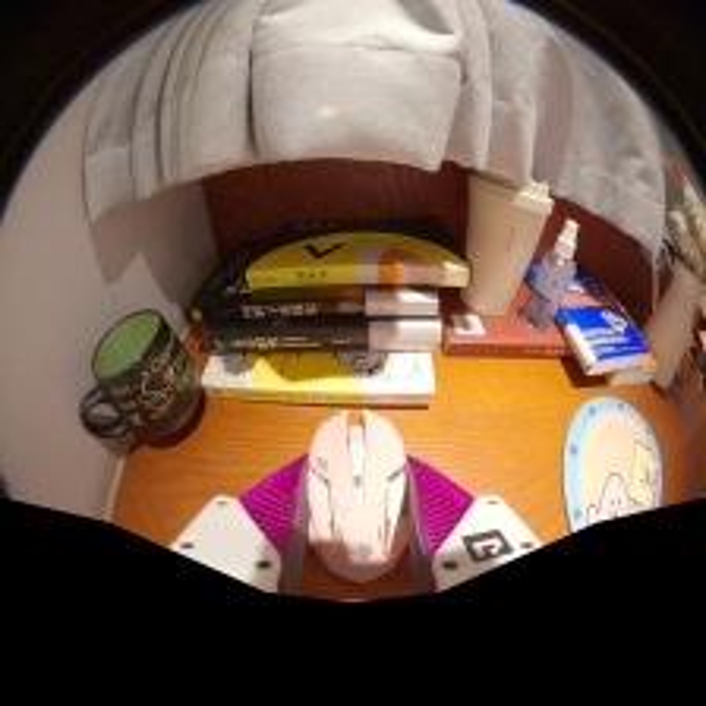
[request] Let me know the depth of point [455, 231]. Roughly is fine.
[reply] 0.34 metres
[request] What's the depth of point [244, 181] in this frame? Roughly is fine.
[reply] 0.30 metres
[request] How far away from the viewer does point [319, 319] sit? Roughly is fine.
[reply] 0.23 metres
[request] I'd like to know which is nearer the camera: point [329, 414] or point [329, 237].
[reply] Point [329, 414]
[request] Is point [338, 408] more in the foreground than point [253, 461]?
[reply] Nope
